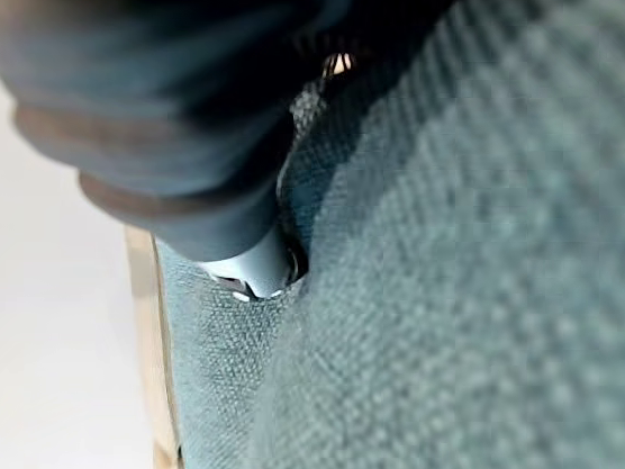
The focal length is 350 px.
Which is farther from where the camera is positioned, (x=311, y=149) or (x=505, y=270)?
(x=311, y=149)

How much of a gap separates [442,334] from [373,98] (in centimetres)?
5.6

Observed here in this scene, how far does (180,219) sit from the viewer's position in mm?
68

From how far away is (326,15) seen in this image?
0.063m

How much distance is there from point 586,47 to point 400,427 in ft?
0.212

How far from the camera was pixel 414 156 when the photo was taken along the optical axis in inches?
2.98

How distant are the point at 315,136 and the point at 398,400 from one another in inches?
2.57

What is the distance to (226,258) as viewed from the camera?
8.6 centimetres

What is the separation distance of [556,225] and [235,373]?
0.341ft

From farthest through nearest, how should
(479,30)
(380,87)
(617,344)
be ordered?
(380,87)
(479,30)
(617,344)

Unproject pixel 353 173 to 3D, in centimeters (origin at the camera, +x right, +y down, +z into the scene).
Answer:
(1.0, -1.5, 8.9)

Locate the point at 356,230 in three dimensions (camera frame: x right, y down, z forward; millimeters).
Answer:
(11, -1, 89)

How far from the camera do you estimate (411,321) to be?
6.6 cm

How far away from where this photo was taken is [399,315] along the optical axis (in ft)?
0.226

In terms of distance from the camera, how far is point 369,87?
8.8cm

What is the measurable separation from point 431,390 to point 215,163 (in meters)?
0.055

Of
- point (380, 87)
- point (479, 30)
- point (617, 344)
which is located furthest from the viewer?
point (380, 87)

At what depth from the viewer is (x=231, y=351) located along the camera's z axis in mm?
119

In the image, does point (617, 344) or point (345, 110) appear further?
point (345, 110)

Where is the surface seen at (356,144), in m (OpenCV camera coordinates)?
(0.011, -0.022, 0.088)

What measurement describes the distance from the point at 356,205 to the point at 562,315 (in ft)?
0.166

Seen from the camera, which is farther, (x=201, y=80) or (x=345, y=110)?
(x=345, y=110)

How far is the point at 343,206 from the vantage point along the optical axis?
9.2cm
